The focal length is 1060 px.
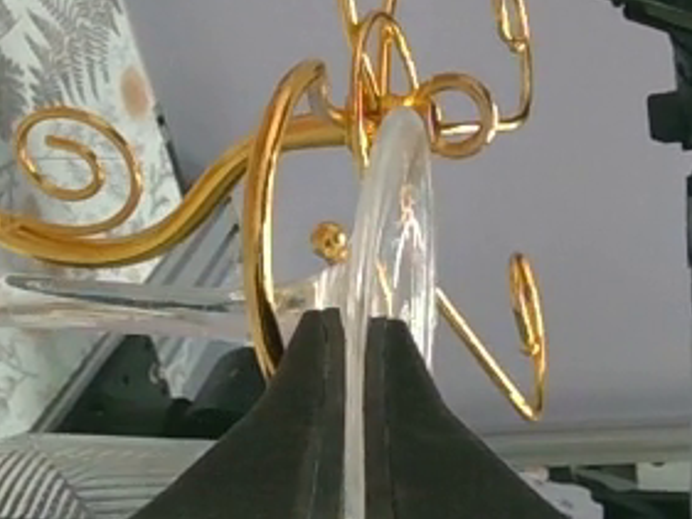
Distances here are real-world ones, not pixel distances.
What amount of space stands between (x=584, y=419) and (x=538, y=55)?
0.364 meters

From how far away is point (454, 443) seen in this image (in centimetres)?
9.6

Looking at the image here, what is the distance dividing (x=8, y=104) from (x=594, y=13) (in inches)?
17.37

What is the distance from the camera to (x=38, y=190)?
0.685 meters

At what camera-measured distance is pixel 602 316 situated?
0.946 m

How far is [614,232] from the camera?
90.0cm

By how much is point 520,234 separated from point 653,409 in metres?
0.218

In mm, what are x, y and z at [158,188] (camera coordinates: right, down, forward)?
(-148, -58, 849)

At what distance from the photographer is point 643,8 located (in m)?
0.409

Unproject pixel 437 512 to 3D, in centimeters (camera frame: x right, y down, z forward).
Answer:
(0.7, 1.9, 8.0)

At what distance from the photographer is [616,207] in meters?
0.888

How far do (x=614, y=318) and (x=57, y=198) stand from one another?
50.4 centimetres

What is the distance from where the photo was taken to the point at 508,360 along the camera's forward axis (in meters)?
0.996

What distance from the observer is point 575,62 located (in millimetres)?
831

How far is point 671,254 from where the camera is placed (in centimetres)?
90.1

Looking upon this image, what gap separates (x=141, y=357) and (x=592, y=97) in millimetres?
407

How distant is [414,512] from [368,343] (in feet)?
0.161

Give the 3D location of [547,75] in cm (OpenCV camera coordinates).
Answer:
(16.4, -15.0, 84.3)
